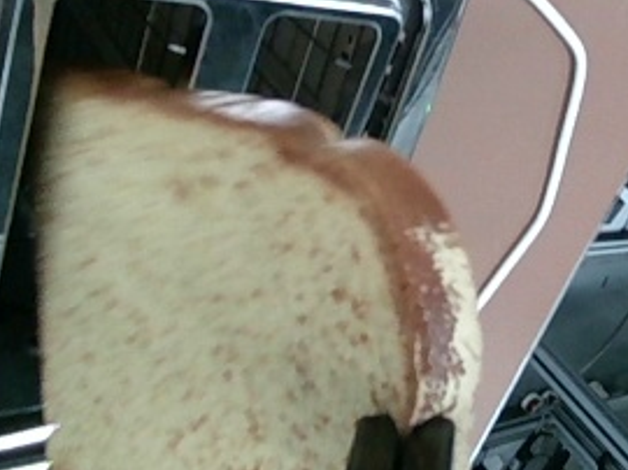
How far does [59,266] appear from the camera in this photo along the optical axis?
0.228 m

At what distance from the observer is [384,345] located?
15.8cm

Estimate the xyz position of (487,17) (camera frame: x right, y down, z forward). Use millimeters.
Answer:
(102, -128, 516)

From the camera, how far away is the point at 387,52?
257mm

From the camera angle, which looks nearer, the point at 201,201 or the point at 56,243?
the point at 201,201

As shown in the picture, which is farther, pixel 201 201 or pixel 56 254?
pixel 56 254

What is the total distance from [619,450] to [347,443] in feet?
4.761

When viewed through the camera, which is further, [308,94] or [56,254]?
[308,94]

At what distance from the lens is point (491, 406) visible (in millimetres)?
820

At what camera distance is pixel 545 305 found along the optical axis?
75.6cm

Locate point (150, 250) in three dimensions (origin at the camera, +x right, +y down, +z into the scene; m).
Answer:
(-0.034, 0.003, 0.203)

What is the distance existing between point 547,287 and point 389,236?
0.612 metres

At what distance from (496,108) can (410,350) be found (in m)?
0.440

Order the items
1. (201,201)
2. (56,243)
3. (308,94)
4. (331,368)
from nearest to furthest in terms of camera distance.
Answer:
1. (331,368)
2. (201,201)
3. (56,243)
4. (308,94)

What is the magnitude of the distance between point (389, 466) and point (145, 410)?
0.082 metres

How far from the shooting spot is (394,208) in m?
0.160

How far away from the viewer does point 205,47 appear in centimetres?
22.8

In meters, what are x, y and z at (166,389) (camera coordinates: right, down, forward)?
(-0.030, 0.032, 0.204)

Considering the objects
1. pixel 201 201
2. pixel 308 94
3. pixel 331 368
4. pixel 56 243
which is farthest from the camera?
pixel 308 94

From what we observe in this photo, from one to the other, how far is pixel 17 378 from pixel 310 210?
0.149 meters

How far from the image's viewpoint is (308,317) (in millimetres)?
171

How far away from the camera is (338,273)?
0.541ft
